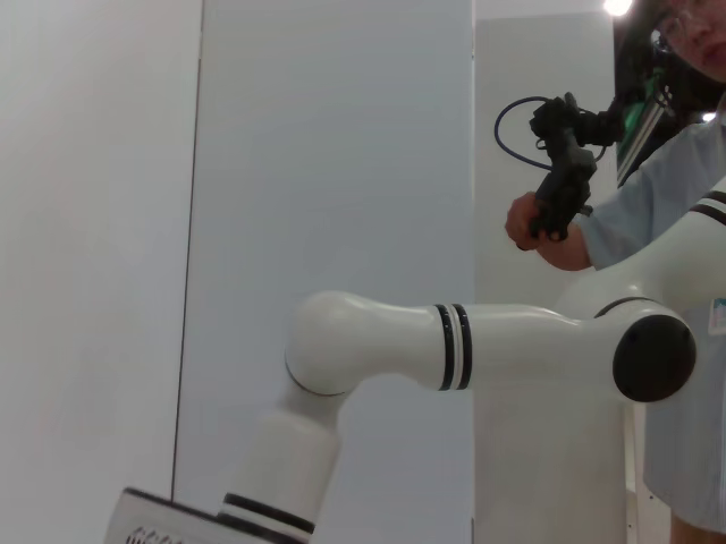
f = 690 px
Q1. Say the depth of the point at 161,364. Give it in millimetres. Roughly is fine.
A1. 872

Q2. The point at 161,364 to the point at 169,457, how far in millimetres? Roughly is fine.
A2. 123

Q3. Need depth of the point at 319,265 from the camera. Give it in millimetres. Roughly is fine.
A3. 921

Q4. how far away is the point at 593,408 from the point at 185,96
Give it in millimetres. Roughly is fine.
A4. 1369

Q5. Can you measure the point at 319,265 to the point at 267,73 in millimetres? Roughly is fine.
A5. 288

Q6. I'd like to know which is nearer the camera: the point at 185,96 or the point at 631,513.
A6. point at 185,96

